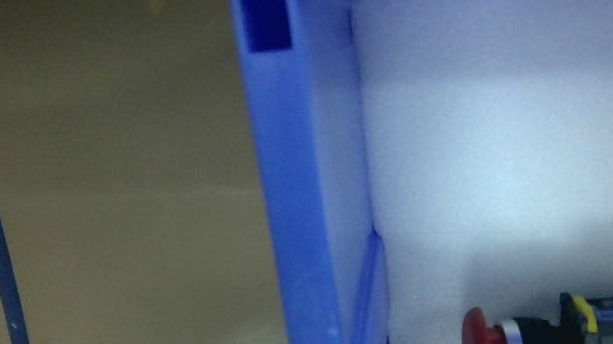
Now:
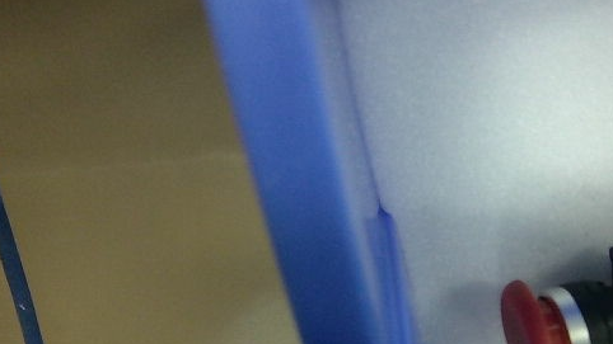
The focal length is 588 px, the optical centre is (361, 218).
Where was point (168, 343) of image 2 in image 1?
out of view
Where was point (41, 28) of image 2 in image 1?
[49, 65]
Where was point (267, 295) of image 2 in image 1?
[253, 322]
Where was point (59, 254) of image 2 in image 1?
[53, 277]
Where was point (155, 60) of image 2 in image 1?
[157, 100]
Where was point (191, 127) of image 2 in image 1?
[187, 163]
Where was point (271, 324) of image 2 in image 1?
out of view
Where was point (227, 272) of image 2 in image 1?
[215, 299]
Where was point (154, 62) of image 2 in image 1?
[156, 102]
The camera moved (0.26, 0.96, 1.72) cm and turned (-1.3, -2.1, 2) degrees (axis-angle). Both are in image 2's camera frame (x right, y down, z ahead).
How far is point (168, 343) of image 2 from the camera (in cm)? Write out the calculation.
Same point in image 1: out of view, so can't triangulate
Estimated depth ~ 27.0 cm
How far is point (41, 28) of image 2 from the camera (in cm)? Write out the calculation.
Same point in image 1: (49, 65)
Lens distortion: small
Without the rotation = (49, 65) rotated by (1.3, 2.1, -2) degrees = (69, 64)
Shift in y = 64 - 28 = 36 px
Pixels from centre = 64 - 218 = -154 px
Depth = (focal length * move down - pixels from centre * move ahead) / shift = (588 * 0.96 - (-154) * 1.72) / 36 = (564.48 - (-264.88)) / 36 = 829.36 / 36 = 23.0 cm
